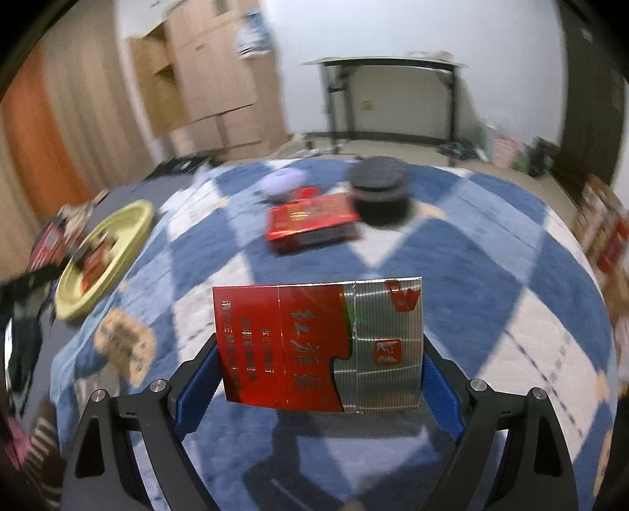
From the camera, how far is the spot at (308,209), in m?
0.265 m

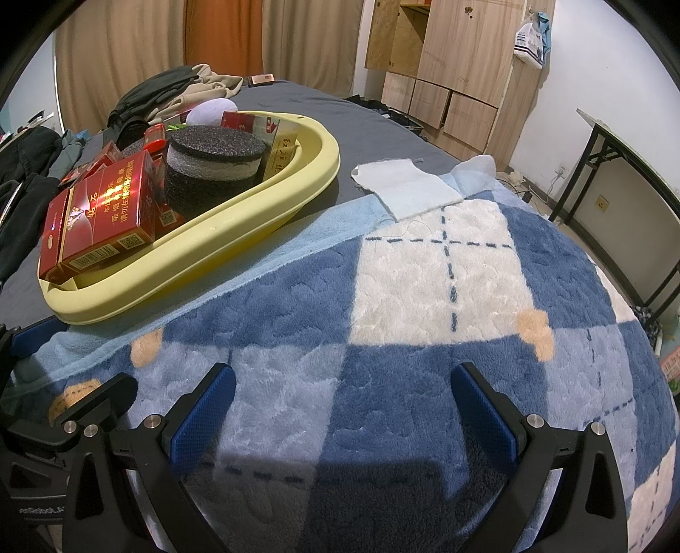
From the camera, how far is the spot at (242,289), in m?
0.192 m

